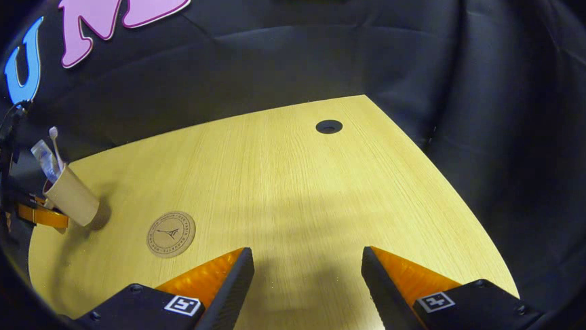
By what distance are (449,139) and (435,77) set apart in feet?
0.605

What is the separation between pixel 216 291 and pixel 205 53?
0.459m

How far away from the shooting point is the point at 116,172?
1.409 ft

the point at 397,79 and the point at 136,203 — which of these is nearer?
the point at 136,203

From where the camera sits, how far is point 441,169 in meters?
0.502

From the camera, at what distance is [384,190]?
295 mm

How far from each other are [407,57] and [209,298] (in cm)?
58.4

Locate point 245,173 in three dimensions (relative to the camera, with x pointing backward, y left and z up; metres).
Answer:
(-0.368, 0.081, -0.017)

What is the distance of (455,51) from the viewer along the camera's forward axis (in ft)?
1.136

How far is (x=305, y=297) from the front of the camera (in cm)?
19.5

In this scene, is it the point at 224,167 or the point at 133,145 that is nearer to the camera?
the point at 224,167

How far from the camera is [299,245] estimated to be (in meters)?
0.250

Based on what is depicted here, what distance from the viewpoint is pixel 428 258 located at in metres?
0.200

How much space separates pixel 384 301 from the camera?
0.292 ft

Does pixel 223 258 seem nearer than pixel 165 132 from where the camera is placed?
Yes

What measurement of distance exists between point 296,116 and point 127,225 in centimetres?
44.7

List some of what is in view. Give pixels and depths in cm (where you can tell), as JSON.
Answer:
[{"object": "cup", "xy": [69, 197]}, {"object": "coaster", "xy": [171, 233], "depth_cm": 28.3}, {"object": "yellow wooden desktop", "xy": [283, 179], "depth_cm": 34.4}]

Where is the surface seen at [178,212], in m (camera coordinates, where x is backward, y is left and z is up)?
(-0.316, 0.188, -0.089)
